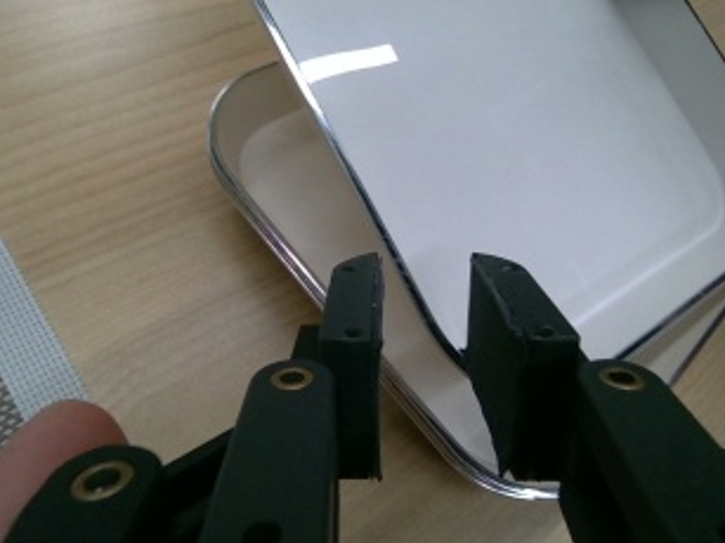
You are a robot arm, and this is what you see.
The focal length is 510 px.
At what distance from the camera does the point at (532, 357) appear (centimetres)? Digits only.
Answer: 7.2
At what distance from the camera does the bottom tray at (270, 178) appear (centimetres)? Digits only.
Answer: 16.7
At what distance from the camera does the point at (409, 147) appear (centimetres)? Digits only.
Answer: 15.2
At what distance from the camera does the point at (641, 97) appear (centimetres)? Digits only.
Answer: 19.0
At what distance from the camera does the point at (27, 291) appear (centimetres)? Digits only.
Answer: 13.9
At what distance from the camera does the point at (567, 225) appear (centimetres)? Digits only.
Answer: 17.0
